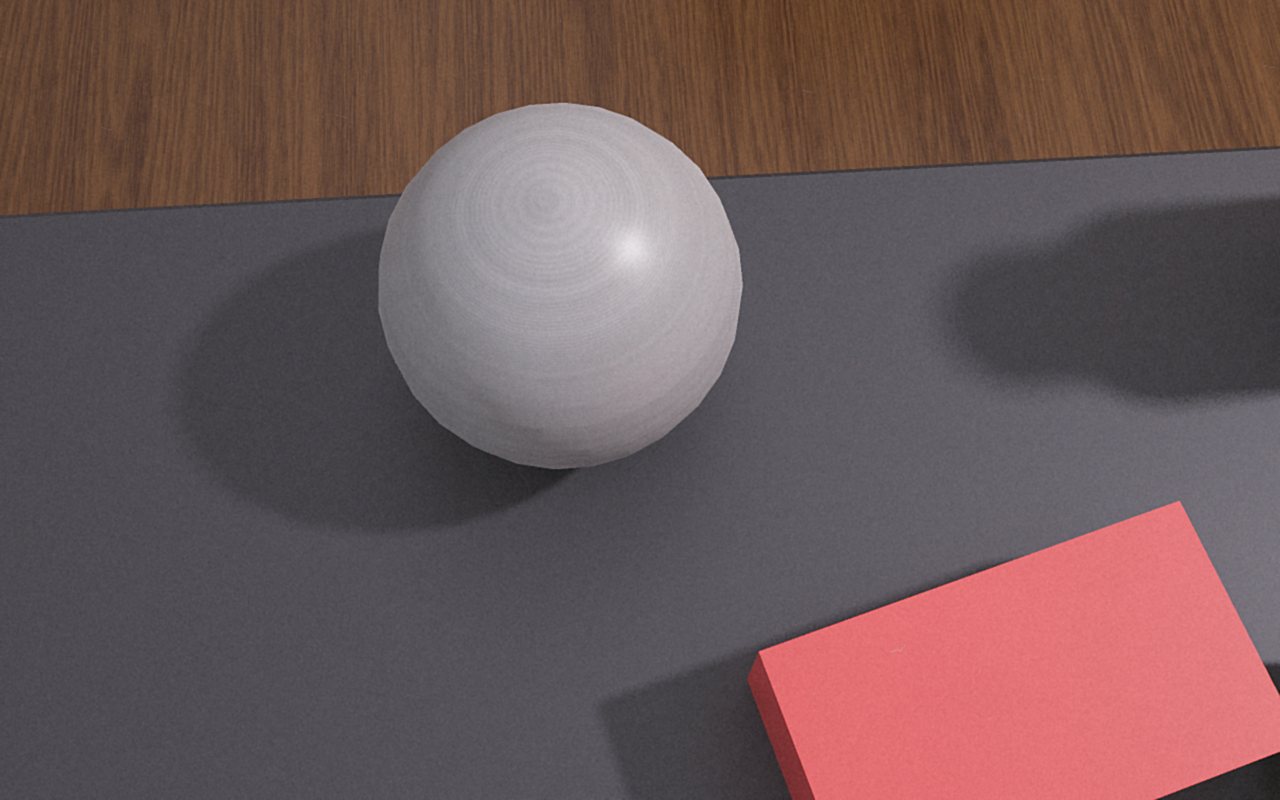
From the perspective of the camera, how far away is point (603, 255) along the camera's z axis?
0.711 feet

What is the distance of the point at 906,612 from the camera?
0.231 m

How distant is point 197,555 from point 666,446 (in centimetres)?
9.6

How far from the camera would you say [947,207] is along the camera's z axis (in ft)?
0.957

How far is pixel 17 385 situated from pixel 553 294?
0.433 ft

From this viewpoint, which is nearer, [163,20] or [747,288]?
[747,288]

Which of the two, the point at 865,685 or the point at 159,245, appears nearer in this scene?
the point at 865,685

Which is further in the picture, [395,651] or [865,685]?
[395,651]

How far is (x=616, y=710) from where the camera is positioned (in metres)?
0.255

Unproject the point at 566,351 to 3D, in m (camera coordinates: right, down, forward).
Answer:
(-0.012, -0.008, 0.218)

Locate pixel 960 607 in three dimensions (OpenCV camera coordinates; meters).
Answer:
(0.055, 0.036, 0.231)

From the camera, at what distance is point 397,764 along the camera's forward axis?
25.2 cm

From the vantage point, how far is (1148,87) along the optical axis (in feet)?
4.219

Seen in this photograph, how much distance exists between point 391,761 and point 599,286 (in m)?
0.101

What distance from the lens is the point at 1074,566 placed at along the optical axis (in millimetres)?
233

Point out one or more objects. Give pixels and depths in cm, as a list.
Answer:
- ball (559, 286): 21.6 cm

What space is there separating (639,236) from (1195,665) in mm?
118

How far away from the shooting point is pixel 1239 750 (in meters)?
0.222
